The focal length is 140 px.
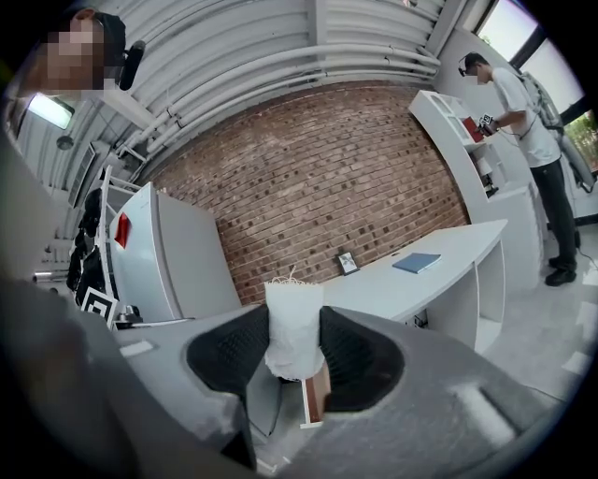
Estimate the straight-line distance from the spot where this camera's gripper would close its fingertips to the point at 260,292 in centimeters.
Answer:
98.2

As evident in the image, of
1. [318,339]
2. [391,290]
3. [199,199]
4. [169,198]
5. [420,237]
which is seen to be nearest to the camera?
[318,339]

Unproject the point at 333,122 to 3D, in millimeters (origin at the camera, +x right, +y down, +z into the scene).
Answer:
(332, -1023, 1011)

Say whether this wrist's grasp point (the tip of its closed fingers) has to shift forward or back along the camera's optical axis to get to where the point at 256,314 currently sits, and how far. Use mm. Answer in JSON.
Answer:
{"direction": "back", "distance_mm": 24}

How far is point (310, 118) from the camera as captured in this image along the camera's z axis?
1032 mm

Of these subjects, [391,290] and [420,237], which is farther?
[420,237]

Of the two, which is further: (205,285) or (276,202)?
(276,202)

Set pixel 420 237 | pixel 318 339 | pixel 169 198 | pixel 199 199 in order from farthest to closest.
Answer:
pixel 199 199
pixel 420 237
pixel 169 198
pixel 318 339

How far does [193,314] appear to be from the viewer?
0.511m

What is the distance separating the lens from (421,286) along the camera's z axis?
0.373 metres

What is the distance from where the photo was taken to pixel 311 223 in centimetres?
98.5

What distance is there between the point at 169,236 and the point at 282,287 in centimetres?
71.2

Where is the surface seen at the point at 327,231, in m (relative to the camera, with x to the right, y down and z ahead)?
(0.226, -0.052, 0.971)

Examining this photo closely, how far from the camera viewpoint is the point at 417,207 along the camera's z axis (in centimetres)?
91.0

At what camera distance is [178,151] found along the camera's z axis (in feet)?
3.834

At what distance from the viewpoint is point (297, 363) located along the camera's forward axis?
3.39 inches

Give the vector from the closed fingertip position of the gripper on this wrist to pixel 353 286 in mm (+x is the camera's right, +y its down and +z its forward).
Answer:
(301, 187, 556)

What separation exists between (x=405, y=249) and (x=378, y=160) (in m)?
0.721

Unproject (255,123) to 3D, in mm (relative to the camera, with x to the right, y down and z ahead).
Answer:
(-368, -1073, 1082)

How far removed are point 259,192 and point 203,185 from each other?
1.849ft

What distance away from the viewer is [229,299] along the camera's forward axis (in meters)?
0.820

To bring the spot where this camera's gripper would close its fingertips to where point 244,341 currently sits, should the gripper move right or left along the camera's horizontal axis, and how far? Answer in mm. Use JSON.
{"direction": "left", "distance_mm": 21}

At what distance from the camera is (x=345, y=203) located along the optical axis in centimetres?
96.9

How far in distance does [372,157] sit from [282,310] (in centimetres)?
128.5

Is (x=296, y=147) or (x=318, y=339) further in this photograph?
(x=296, y=147)

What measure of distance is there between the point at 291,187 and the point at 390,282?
0.865m

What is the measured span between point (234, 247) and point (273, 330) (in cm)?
103.8
